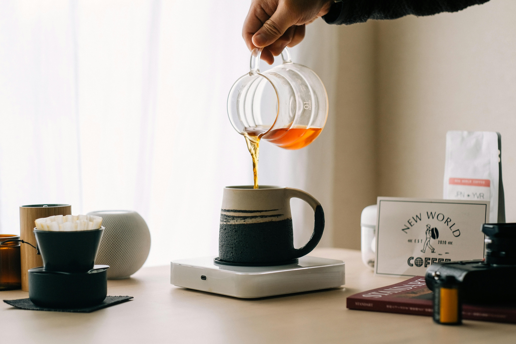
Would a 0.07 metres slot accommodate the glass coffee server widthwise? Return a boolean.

False

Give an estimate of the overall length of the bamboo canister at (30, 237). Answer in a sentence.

At its longest, the bamboo canister at (30, 237) measures roughly 0.111 metres.

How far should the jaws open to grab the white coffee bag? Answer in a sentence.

The physical width of the white coffee bag comes out to 0.090 metres.

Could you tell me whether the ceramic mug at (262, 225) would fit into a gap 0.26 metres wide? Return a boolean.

True

